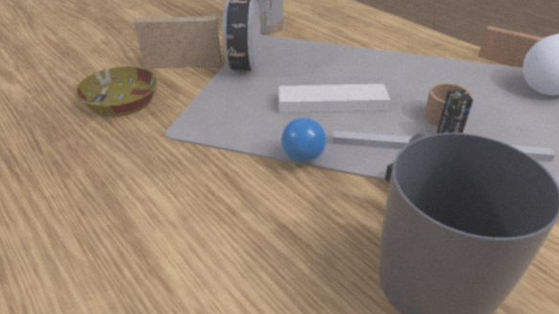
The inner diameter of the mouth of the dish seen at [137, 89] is 0.087 m.
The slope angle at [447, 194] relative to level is 87 deg.
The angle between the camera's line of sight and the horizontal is 38 deg.
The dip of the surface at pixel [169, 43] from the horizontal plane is 90 deg.
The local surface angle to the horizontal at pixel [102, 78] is 65 deg.
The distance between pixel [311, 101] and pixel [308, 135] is 0.099 m.
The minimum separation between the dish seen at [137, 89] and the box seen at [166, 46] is 0.033 m.
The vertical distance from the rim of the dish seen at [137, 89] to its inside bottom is 0.016 m.
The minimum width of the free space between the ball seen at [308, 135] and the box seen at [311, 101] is 0.060 m.
